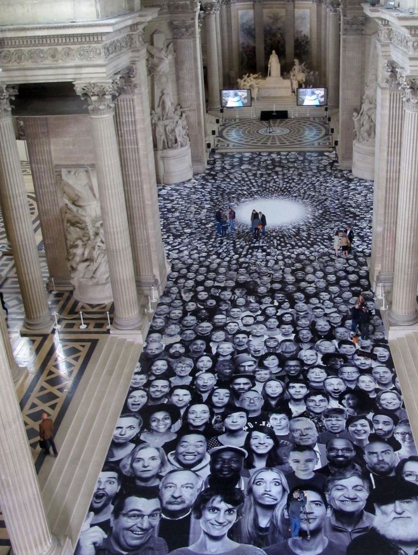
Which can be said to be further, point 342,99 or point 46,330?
point 342,99

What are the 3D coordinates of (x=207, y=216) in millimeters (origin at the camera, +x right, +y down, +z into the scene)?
(-55, -2566, 29022)

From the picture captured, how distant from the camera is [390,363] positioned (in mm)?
18094

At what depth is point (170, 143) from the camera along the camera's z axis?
3280 centimetres

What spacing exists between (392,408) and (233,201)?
1603cm

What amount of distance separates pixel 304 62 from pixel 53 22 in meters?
38.0

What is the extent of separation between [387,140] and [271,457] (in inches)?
387

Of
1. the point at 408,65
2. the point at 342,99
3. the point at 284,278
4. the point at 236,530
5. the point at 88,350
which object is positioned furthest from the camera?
the point at 342,99

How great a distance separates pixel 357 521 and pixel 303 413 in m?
3.60

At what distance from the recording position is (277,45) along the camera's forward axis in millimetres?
51522

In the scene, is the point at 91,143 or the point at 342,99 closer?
the point at 91,143

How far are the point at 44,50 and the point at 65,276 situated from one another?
8500mm

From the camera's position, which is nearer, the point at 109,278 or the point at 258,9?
the point at 109,278

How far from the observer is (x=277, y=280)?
23.1m

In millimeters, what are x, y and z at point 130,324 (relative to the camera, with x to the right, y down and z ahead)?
(-2260, 1349, 19517)

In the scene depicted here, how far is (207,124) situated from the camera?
135 feet

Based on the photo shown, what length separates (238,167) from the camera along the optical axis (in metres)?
35.1

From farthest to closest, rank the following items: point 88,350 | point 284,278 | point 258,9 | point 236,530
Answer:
point 258,9 → point 284,278 → point 88,350 → point 236,530

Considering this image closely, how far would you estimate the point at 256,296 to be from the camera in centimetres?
2216

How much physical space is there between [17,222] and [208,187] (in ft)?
50.9

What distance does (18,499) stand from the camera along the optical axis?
11229mm

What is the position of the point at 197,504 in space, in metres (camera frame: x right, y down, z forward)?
(-0.24, 4.66, 13.98)

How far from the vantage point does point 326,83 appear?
4805cm
